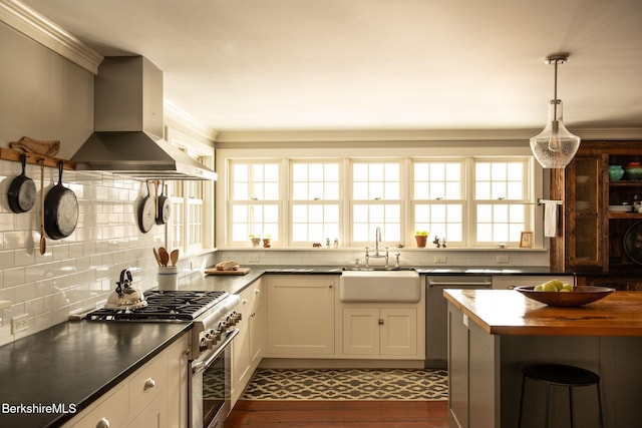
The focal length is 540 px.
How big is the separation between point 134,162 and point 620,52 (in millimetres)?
2870

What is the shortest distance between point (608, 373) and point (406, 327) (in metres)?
2.44

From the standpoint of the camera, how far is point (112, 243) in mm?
3408

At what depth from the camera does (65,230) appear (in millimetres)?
2801

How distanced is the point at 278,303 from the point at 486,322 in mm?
3058

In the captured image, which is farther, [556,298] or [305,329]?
[305,329]

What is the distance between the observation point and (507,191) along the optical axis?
6.13m

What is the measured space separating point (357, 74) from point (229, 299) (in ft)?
5.78

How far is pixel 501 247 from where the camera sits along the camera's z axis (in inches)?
236

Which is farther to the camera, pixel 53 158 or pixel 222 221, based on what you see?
pixel 222 221

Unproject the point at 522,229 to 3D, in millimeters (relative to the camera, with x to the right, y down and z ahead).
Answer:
(2302, 172, 6145)

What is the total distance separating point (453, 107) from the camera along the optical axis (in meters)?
4.70

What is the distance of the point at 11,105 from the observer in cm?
246

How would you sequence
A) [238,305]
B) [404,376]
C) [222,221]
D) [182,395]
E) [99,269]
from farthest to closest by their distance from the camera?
1. [222,221]
2. [404,376]
3. [238,305]
4. [99,269]
5. [182,395]

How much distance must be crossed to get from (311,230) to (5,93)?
4.07m

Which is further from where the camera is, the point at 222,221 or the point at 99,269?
the point at 222,221

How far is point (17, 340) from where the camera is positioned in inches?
95.6

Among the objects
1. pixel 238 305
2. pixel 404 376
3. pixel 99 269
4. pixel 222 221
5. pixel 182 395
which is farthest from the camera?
pixel 222 221

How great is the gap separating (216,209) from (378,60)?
3.27 metres

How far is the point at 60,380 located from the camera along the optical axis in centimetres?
186

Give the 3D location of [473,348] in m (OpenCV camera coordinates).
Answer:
(0.85, 0.75, 2.98)

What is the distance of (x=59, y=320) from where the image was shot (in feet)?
9.21

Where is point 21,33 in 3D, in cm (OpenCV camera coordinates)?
(-142, -85, 254)
